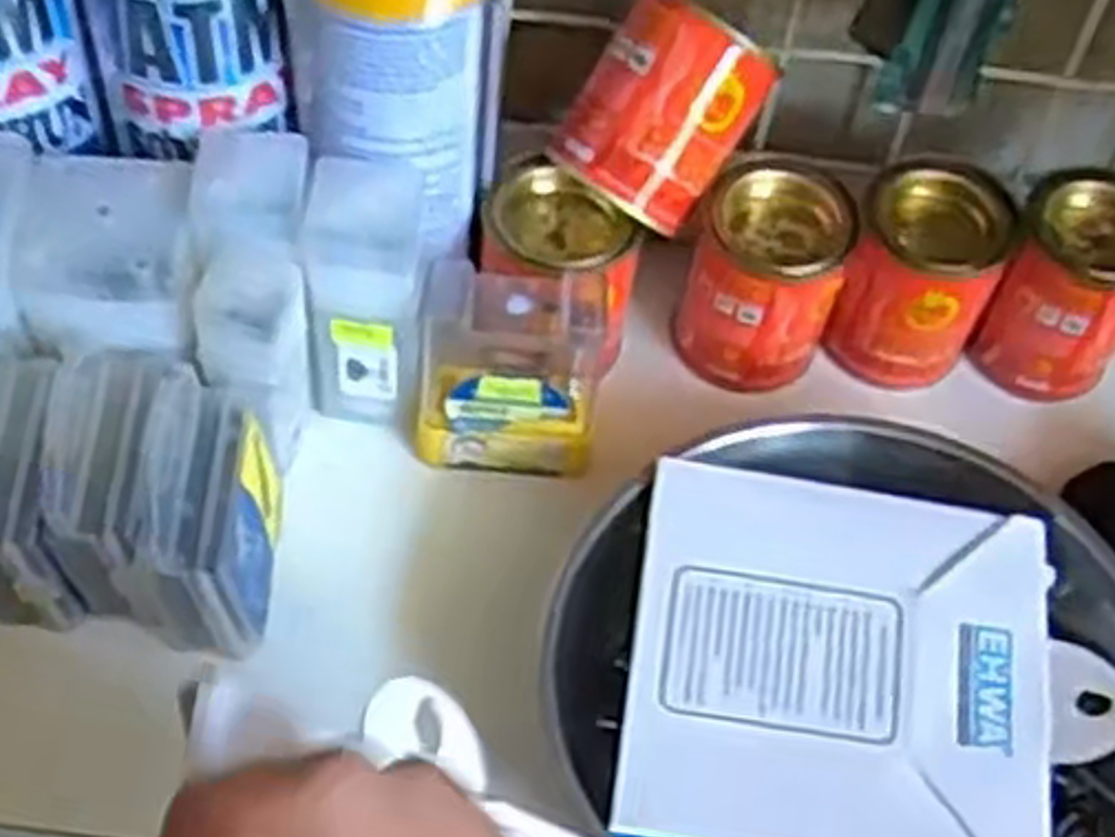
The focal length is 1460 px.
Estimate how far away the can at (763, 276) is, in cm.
53.1
